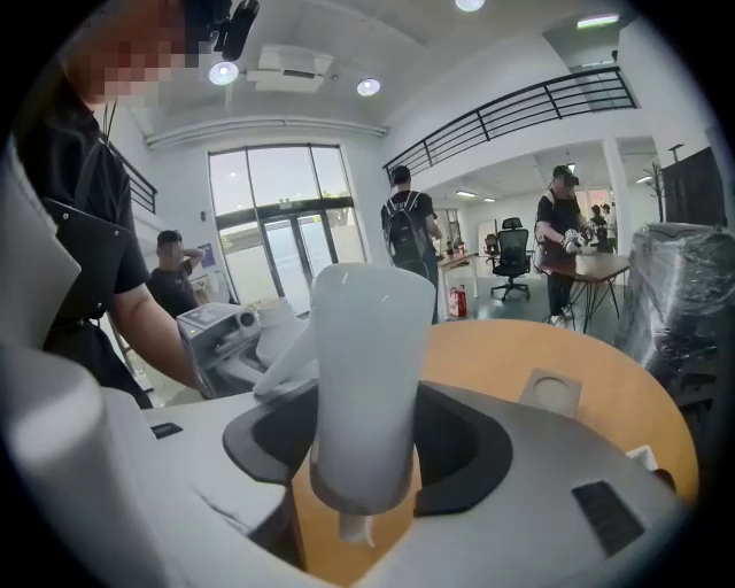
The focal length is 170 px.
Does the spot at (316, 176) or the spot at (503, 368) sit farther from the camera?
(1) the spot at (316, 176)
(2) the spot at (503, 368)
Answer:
(1) the spot at (316, 176)
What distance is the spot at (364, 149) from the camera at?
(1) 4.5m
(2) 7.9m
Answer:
(1) 4.5m
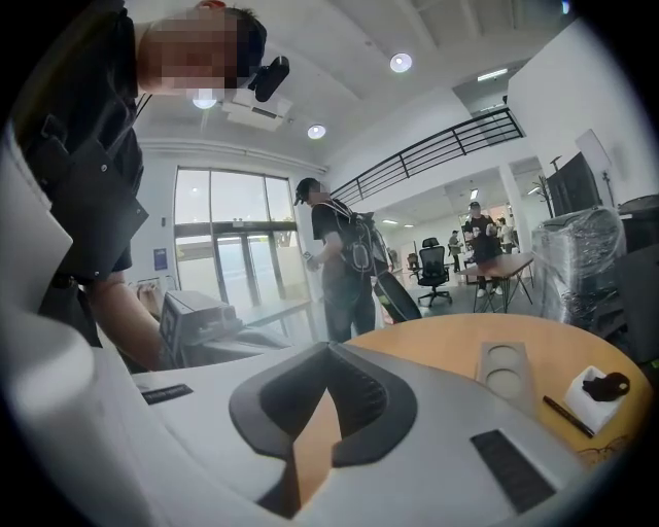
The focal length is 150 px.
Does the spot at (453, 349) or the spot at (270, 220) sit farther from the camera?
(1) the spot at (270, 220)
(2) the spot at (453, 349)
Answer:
(1) the spot at (270, 220)
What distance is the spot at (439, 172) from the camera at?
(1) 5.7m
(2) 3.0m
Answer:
(2) 3.0m
